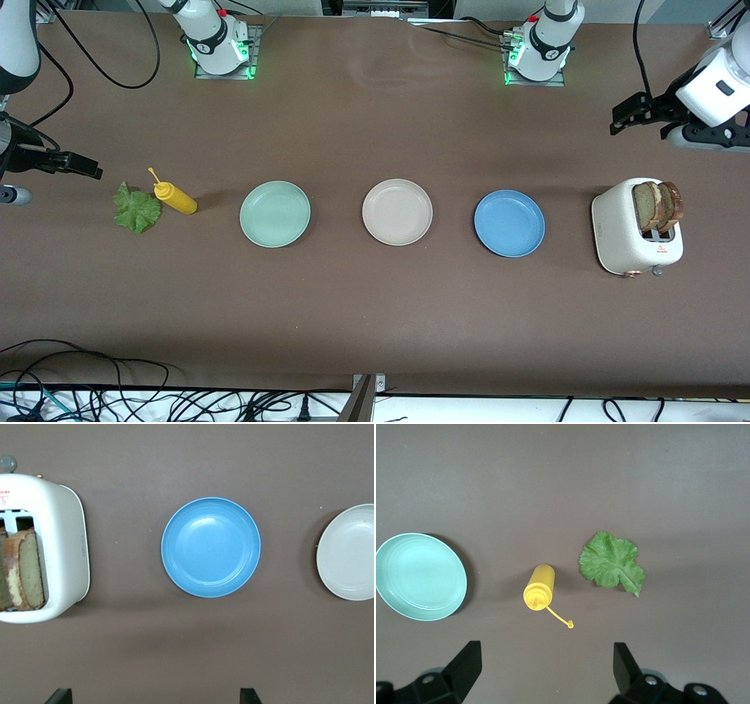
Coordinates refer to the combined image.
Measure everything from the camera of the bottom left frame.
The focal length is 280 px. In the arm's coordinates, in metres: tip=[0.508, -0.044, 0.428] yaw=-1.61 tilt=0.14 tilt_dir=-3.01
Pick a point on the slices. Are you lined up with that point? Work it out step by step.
Slices: pixel (8, 571)
Spot straight below the gripper: (164, 568)
Offset right in the picture ≈ -0.190 m
Offset up in the picture ≈ 0.042 m
Picture right, in the arm's axes = (cos(yaw), sin(yaw)) = (cos(-1.61), sin(-1.61)) = (-0.039, -0.999)
Picture up, in the arm's axes = (-sin(yaw), cos(yaw)) = (0.999, -0.039)
Move = offset right × picture right + offset up × picture up = -0.190 × (-0.039, -0.999) + 0.042 × (0.999, -0.039) = (0.049, 0.188) m
Goal = tip + move = (0.508, -0.044) + (0.049, 0.188) = (0.557, 0.144) m
Length of the move = √(0.049² + 0.188²) = 0.194 m
Lined up (within 0.02 m)? 0.194 ≥ 0.02, so no
